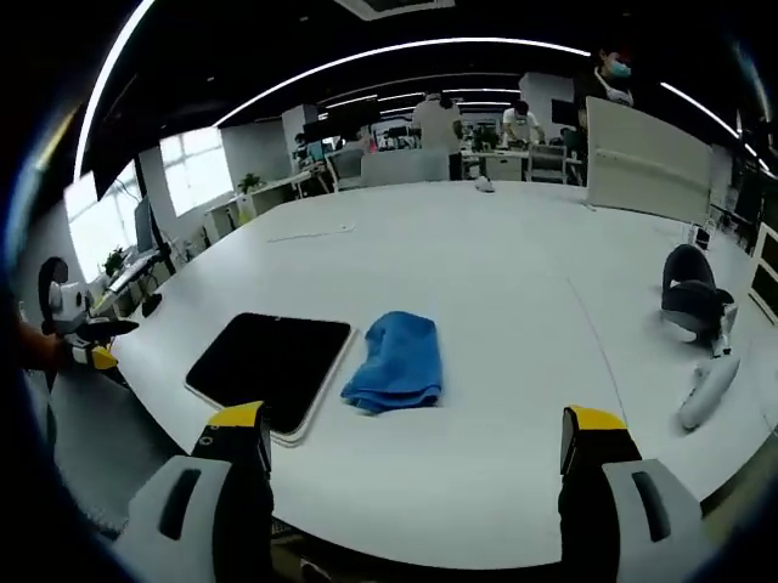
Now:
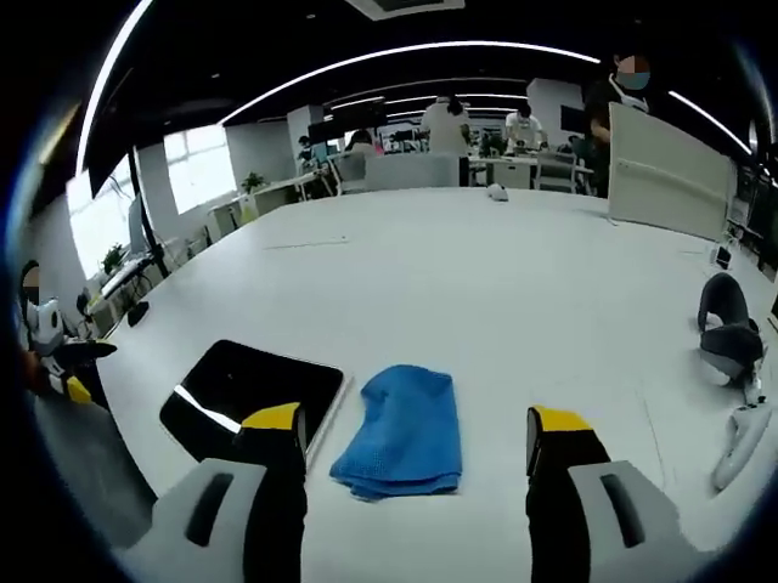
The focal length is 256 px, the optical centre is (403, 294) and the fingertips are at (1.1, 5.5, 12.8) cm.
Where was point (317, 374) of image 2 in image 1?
[329, 330]
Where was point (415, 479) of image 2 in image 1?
[406, 391]
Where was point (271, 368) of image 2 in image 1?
[289, 329]
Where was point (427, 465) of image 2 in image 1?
[415, 383]
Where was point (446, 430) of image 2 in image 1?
[431, 358]
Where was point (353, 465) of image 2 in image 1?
[359, 382]
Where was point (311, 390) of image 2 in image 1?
[323, 343]
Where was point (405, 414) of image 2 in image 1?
[398, 347]
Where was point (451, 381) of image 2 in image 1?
[434, 325]
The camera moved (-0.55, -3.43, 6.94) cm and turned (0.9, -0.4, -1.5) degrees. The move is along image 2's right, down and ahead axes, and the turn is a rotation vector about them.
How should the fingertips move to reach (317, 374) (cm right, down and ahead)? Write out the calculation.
In image 1: (329, 330)
Lens distortion: too large to triangulate
Depth: about 23.6 cm
Right of the camera: about -8.5 cm
Down from the camera: about 8.0 cm
Offset = (right, down, depth) - fingertips = (-8.5, 8.0, 23.6) - (1.1, 5.5, 12.8) = (-9.6, 2.5, 10.8) cm
Between the fingers? no
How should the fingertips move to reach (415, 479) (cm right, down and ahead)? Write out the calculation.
In image 1: (406, 391)
Lens distortion: too large to triangulate
Depth: about 13.6 cm
Right of the camera: about 0.8 cm
Down from the camera: about 12.2 cm
Offset = (right, down, depth) - fingertips = (0.8, 12.2, 13.6) - (1.1, 5.5, 12.8) = (-0.3, 6.7, 0.8) cm
Between the fingers? no
